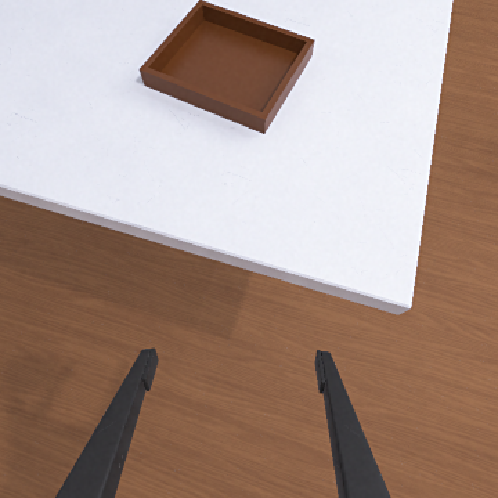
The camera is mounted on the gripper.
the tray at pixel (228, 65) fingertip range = 337 mm.
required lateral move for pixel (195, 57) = Left.
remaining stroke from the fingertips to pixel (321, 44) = 368 mm.
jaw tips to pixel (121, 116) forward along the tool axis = 268 mm.
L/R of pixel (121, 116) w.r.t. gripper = Left.
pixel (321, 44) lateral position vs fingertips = Right by 78 mm.
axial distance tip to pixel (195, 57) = 339 mm.
